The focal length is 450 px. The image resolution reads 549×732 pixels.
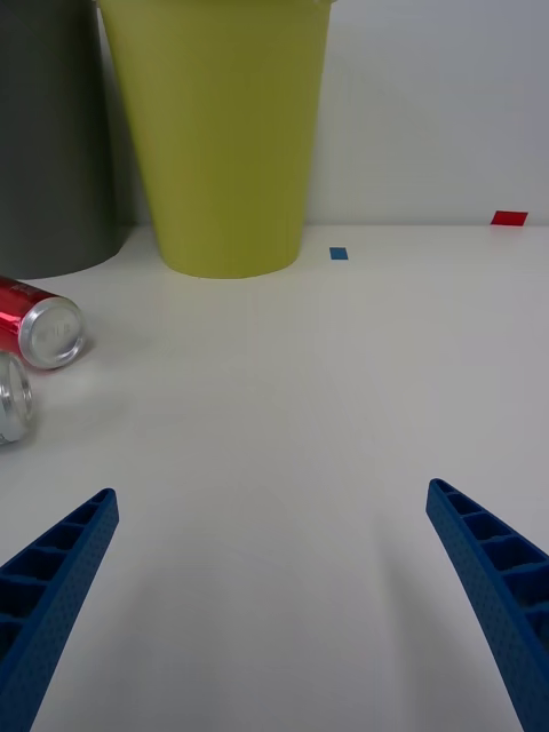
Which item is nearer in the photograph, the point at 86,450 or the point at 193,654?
the point at 193,654

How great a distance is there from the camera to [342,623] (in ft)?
0.59

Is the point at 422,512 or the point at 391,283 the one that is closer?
the point at 422,512

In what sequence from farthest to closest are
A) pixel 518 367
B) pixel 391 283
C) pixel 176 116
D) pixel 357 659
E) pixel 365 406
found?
pixel 391 283
pixel 176 116
pixel 518 367
pixel 365 406
pixel 357 659

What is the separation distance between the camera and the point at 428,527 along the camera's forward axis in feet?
0.71

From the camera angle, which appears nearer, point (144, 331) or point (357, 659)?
point (357, 659)

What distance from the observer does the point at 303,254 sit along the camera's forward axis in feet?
1.68

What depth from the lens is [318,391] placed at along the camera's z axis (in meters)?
0.30

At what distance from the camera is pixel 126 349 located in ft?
1.14

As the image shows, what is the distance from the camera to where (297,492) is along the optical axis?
0.772 ft

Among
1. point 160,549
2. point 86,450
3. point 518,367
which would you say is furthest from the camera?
point 518,367

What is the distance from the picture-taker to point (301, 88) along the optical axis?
37.3cm

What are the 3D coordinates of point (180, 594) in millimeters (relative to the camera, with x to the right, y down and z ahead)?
(-40, 97, 190)

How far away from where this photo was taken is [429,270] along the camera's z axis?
475 millimetres

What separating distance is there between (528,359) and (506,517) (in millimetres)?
161

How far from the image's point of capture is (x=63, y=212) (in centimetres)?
43.0

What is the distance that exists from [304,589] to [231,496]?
0.06 m

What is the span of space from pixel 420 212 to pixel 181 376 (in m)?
0.43

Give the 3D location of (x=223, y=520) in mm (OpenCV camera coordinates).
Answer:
(-24, 76, 221)

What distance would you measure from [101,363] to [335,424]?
0.18 meters

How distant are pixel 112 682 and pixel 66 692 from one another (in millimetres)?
16

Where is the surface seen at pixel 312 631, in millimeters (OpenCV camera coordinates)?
(16, 106, 178)

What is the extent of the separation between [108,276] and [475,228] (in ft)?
1.53
